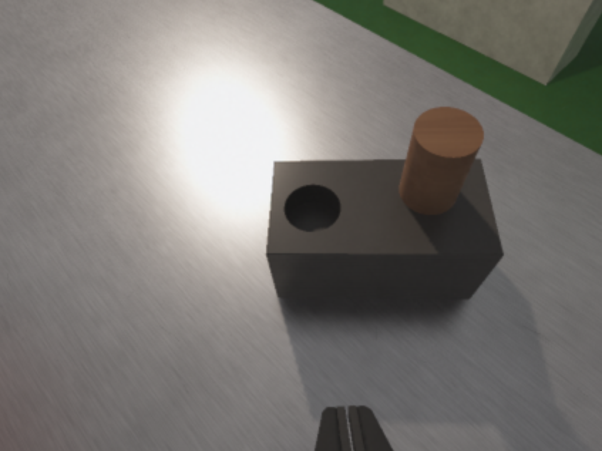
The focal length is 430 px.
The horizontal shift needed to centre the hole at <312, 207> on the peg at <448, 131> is 2.6 inches.
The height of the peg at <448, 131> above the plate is 1.9 inches.
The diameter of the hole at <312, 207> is 1.3 inches.
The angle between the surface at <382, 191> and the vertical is 90°.
